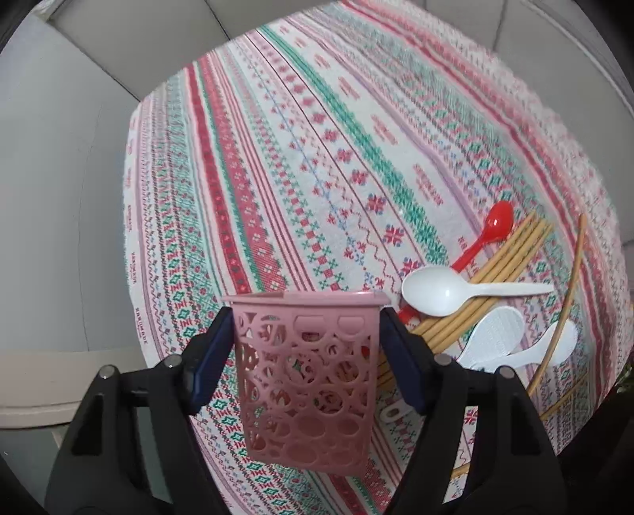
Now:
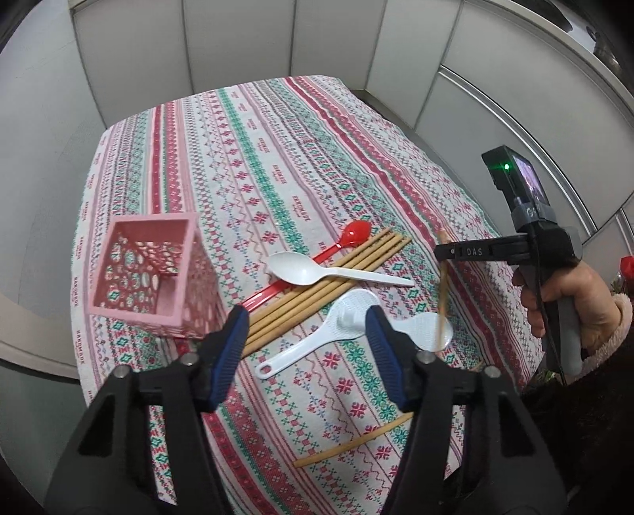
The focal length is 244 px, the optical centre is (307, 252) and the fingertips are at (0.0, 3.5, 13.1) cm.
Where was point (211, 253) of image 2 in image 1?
[312, 267]
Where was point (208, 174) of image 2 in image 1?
[280, 139]
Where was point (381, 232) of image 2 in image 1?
[526, 219]
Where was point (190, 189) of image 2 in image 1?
[260, 167]
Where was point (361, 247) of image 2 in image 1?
[507, 244]
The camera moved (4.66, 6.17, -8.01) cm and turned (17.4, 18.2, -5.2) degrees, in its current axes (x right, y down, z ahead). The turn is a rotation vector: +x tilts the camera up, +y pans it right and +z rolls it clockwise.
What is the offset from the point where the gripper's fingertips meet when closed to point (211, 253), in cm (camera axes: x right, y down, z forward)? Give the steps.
Match in image 1: (312, 267)
Lens distortion: small
Corrected for the turn = (312, 267) rotated by (-17.4, -18.2, 5.2) degrees = (224, 345)
Disparity in y = 345 - 253 = 92 px
Pixels from centre = 345 - 252 = 93 px
Depth = (focal length · move down - pixels from centre · move ahead) / disparity = (244 · 6.17 - 93 · (-8.01)) / 92 = (1505.48 - (-744.93)) / 92 = 2250.41 / 92 = 24.5 cm
Right of the camera ≈ -10.3 cm
Down from the camera ≈ 0.1 cm
From the fingertips = (right, down, depth) - fingertips = (-10.3, 0.1, 24.5) - (0.0, 3.5, 13.1) = (-10.3, -3.4, 11.4) cm
Between the fingers? no
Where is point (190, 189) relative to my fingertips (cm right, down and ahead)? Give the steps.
Match in image 1: (260, 167)
Lens distortion: too large to triangulate
Estimated depth ≈ 28.9 cm
Right of the camera ≈ -15.5 cm
Down from the camera ≈ -8.3 cm
From the fingertips = (right, down, depth) - fingertips = (-15.5, -8.3, 28.9) - (0.0, 3.5, 13.1) = (-15.5, -11.8, 15.8) cm
Between the fingers? no
